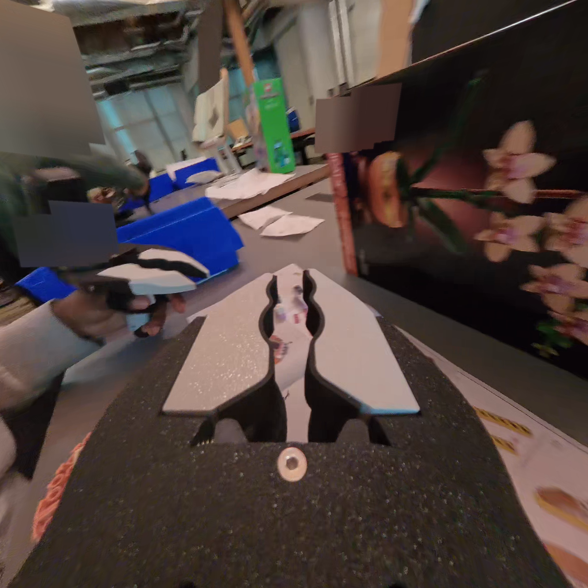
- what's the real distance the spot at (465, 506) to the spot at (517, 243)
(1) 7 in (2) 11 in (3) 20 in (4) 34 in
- (1) 7 in
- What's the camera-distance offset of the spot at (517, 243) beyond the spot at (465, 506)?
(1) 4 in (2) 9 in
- (1) 4 in
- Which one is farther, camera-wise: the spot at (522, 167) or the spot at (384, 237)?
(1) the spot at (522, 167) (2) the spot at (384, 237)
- (2) the spot at (384, 237)
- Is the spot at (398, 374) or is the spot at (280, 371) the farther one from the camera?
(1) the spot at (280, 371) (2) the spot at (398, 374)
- (1) the spot at (280, 371)
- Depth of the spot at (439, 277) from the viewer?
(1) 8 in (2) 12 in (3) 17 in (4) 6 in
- (1) 8 in
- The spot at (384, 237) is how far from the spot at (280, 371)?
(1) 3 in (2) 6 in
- (2) 6 in
